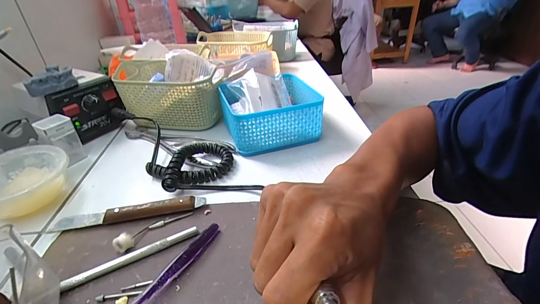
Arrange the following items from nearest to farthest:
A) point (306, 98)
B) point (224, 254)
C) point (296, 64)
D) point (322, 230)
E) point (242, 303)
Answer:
point (322, 230) → point (242, 303) → point (224, 254) → point (306, 98) → point (296, 64)

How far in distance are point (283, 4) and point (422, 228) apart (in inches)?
61.31

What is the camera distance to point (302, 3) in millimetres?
1434

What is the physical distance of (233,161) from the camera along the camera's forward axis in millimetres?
380

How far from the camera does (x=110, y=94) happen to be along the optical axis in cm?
44.6

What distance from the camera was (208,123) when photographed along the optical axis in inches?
17.63

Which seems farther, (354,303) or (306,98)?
(306,98)

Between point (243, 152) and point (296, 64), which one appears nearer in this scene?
point (243, 152)

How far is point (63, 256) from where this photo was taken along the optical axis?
264mm

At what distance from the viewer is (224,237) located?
0.896ft

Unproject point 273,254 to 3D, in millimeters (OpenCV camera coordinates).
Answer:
(2, 57, 159)

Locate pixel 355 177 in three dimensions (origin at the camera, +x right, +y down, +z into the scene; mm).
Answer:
(68, 21, 229)

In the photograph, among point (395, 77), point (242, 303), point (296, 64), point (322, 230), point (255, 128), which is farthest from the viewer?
point (395, 77)

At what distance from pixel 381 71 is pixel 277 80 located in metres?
2.503

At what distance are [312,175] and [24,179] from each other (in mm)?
317

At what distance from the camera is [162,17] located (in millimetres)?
667

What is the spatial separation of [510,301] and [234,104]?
386 millimetres

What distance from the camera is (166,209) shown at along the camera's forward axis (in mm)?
296

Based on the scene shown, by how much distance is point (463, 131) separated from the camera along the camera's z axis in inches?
12.06

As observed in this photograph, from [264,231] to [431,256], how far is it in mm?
161

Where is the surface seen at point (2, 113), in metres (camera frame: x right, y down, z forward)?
(-0.477, -0.069, 0.509)

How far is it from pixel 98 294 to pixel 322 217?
20.2 centimetres

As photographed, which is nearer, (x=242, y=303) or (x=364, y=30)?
(x=242, y=303)
